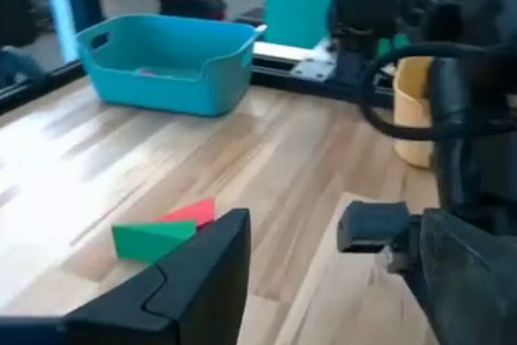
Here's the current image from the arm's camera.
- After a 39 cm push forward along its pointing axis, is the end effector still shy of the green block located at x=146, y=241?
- No.
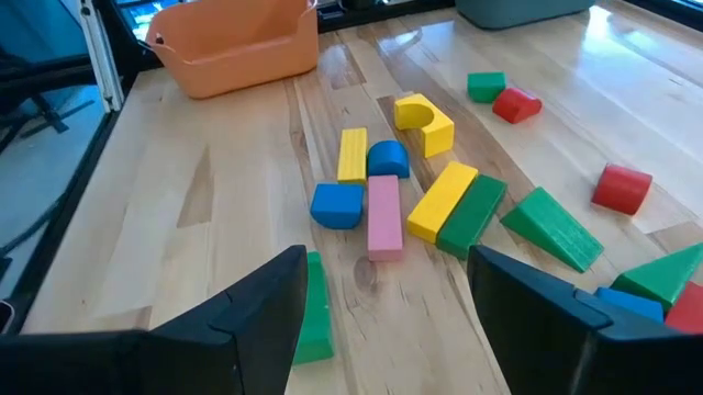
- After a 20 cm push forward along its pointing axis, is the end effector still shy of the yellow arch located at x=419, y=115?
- Yes.
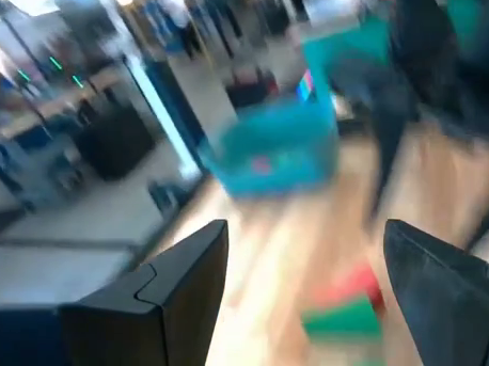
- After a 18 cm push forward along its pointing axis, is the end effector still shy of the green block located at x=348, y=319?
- No.
